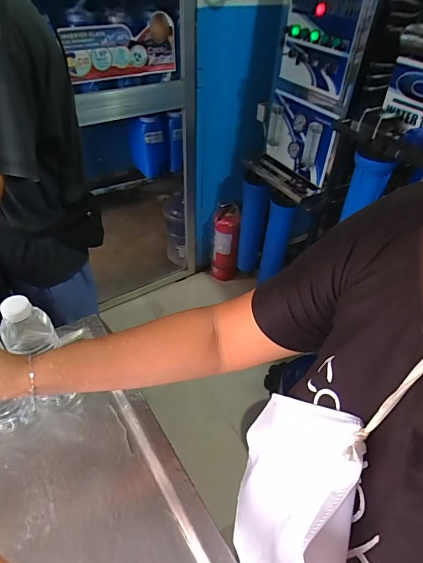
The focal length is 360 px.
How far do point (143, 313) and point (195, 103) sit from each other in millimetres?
1033

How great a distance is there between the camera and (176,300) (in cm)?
198.8

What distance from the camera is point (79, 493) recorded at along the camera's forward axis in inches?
18.45

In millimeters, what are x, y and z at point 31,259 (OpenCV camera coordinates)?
(-425, -53, 859)

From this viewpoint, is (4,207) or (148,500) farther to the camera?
(4,207)

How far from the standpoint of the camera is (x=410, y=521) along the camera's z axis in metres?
0.19

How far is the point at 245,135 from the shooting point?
1601mm

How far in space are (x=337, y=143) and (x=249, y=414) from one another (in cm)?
109.2

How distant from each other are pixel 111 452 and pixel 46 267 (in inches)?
21.66

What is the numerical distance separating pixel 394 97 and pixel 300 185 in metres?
0.46

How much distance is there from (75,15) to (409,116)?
65.57 inches

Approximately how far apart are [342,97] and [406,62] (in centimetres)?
21.0

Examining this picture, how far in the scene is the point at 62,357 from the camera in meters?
0.37

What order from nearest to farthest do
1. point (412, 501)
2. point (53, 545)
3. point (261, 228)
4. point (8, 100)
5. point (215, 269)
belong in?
1. point (412, 501)
2. point (53, 545)
3. point (8, 100)
4. point (261, 228)
5. point (215, 269)

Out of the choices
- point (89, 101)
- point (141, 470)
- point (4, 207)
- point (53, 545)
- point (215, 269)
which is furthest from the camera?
point (215, 269)

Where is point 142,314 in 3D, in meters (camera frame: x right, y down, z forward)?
(-0.360, 0.173, 1.900)

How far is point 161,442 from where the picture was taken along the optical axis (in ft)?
1.69

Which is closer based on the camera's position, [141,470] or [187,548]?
[187,548]

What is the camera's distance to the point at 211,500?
1289 millimetres

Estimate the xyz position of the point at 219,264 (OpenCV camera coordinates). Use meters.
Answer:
(0.043, -0.093, 1.993)

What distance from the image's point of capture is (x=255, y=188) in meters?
1.57

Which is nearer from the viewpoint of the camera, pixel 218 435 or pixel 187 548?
pixel 187 548

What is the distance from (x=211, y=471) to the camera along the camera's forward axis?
1345 mm
